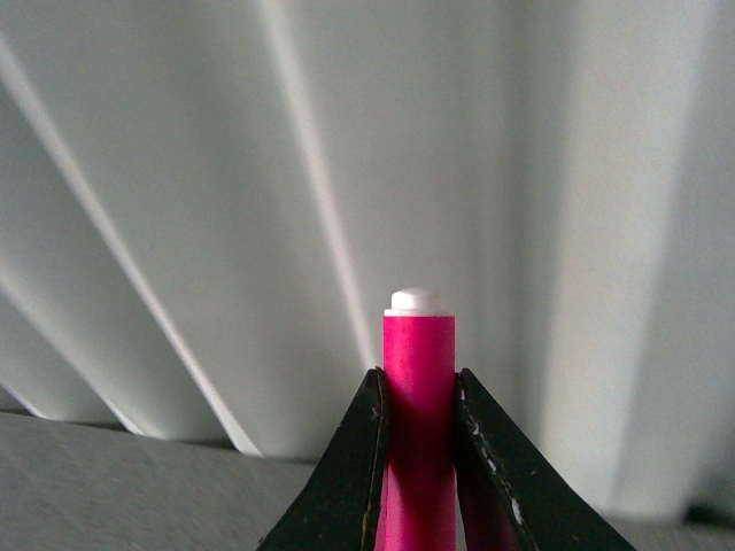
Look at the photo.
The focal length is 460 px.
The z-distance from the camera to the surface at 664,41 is 15.4 cm.
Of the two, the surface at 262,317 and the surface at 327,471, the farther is the surface at 262,317.
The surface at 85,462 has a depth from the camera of 47.5 cm.
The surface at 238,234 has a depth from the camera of 31.1 cm.
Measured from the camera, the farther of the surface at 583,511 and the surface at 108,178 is the surface at 108,178.
